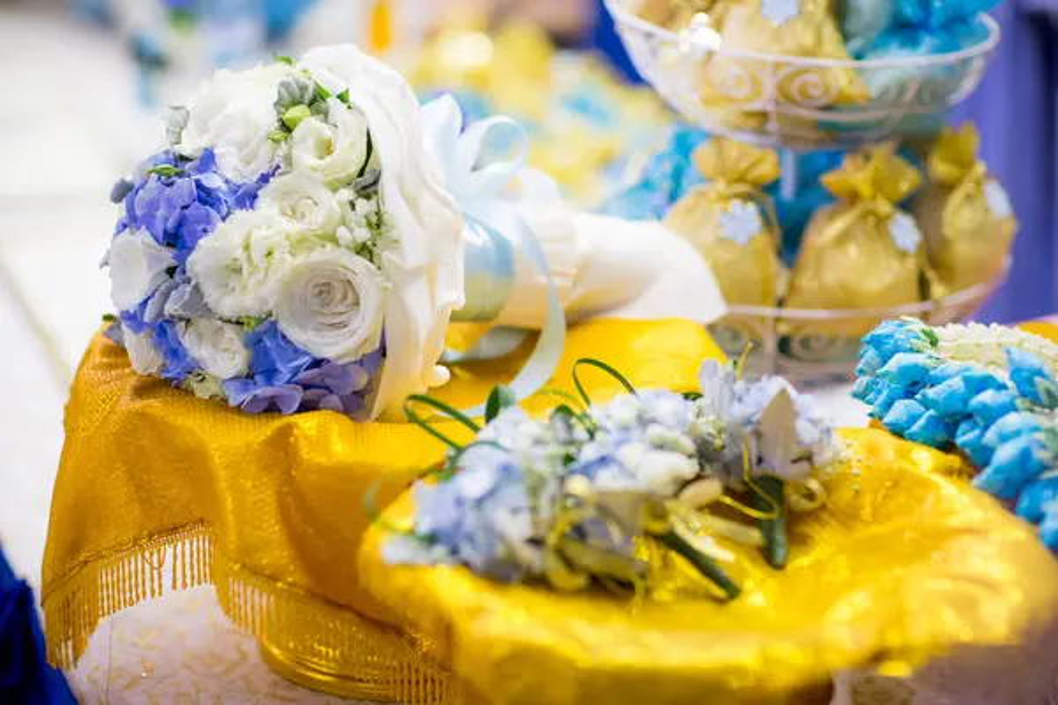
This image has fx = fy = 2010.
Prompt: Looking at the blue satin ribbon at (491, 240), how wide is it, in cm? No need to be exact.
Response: Around 4 centimeters, I'd say.

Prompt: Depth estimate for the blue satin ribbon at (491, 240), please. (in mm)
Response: The depth is 1185 millimeters.

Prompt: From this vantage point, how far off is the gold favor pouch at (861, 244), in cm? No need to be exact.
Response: 135 centimeters or so.

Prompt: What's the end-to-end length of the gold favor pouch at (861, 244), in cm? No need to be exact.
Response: Around 13 centimeters, longest side.

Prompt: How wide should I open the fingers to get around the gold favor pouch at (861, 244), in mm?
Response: I'd put it at 83 millimeters.

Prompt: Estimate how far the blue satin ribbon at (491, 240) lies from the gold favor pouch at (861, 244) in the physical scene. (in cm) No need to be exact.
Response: 30 centimeters or so.

